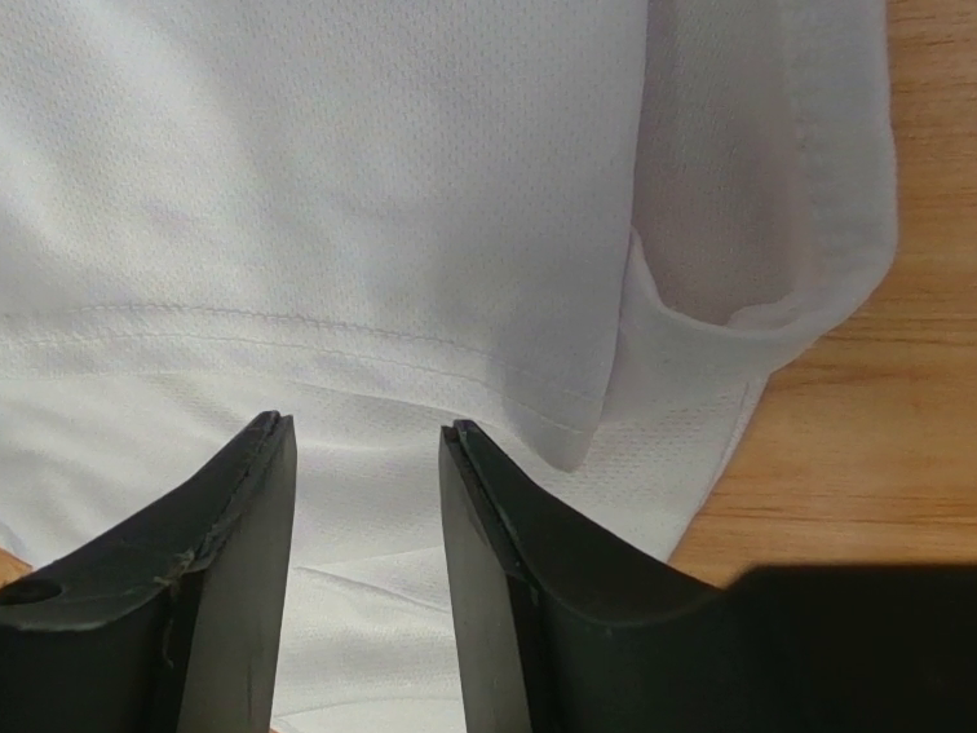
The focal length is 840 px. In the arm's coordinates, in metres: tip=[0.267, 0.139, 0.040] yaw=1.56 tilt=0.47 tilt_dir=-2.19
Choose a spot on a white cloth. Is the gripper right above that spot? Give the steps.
White cloth: at (69, 163)
Spot straight below the gripper: (412, 348)
Gap right in the picture ≈ -0.078 m
Gap up in the picture ≈ 0.028 m
Picture right, in the arm's axes = (cos(yaw), sin(yaw)) = (cos(1.56), sin(1.56)) = (0.011, 1.000)
Picture up, in the arm's axes = (-sin(yaw), cos(yaw)) = (-1.000, 0.011)
Move = gap right × picture right + gap up × picture up = -0.078 × (0.011, 1.000) + 0.028 × (-1.000, 0.011) = (-0.029, -0.078) m
Target = tip + move = (0.267, 0.139) + (-0.029, -0.078) = (0.238, 0.061) m
Length of the move = √((-0.029)² + (-0.078)²) = 0.083 m
Lined up (within 0.02 m)? 0.083 ≥ 0.02, so no
